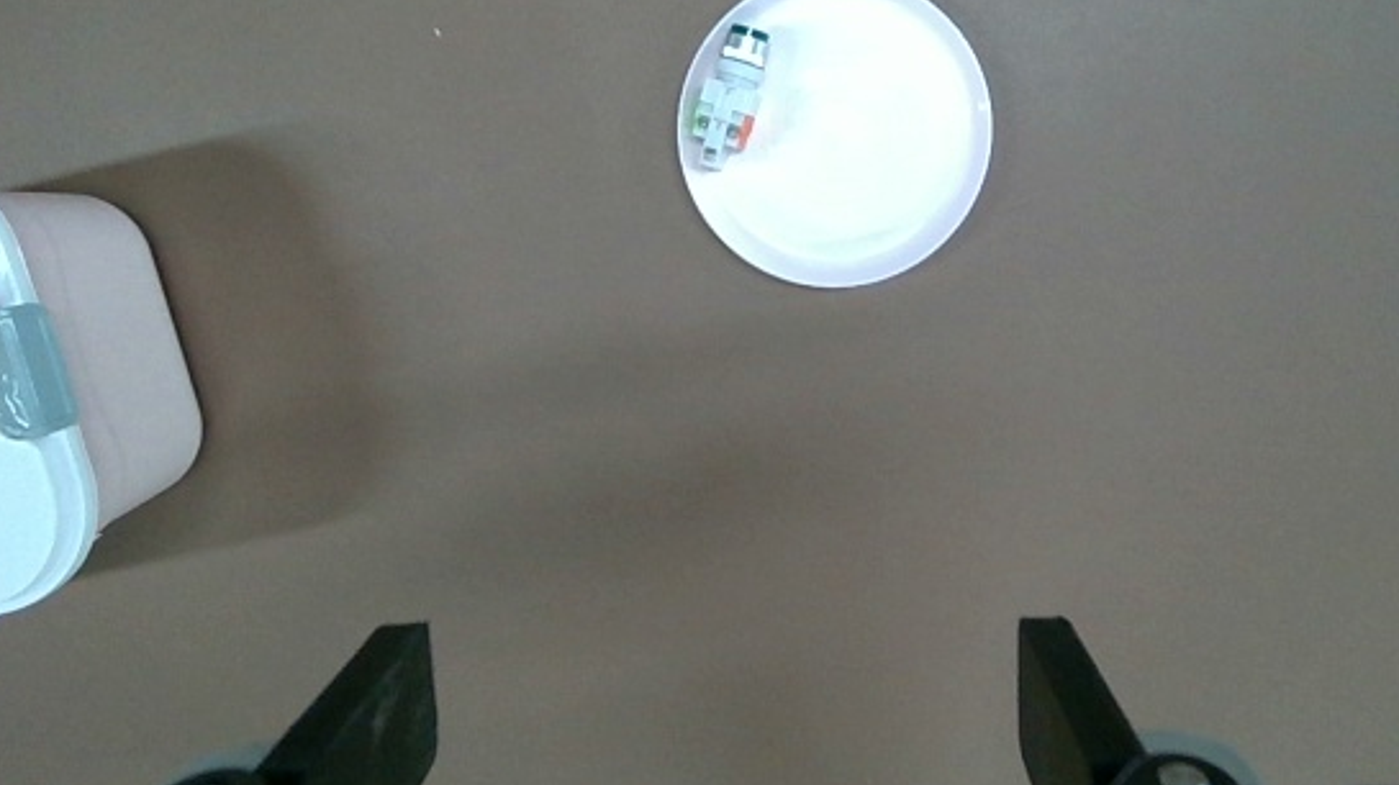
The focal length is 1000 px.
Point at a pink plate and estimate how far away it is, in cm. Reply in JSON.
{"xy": [863, 173], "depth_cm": 60.2}
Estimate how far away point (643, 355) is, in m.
0.626
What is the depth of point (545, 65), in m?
0.607
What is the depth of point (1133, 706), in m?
0.635
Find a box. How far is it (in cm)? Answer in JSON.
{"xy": [44, 404], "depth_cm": 48.8}
